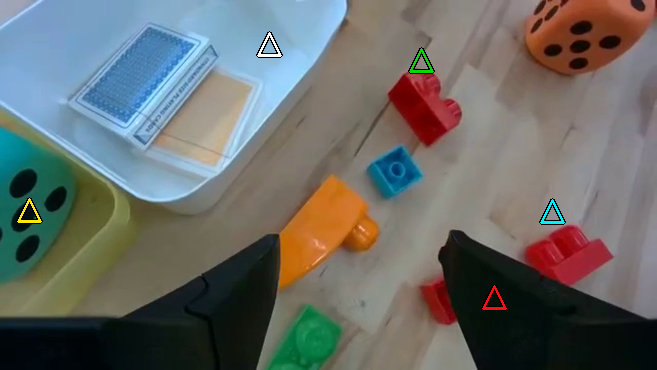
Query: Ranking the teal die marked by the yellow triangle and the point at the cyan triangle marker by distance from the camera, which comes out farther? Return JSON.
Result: {"value": "point at the cyan triangle marker"}
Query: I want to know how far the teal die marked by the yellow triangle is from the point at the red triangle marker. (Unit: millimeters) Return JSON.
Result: {"value_mm": 240}
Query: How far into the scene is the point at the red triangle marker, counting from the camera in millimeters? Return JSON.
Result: {"value_mm": 76}
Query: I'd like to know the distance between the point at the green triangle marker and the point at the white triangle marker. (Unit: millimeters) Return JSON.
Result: {"value_mm": 153}
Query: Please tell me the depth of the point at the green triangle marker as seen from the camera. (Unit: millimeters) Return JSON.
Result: {"value_mm": 337}
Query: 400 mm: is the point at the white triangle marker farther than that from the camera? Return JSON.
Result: {"value": false}
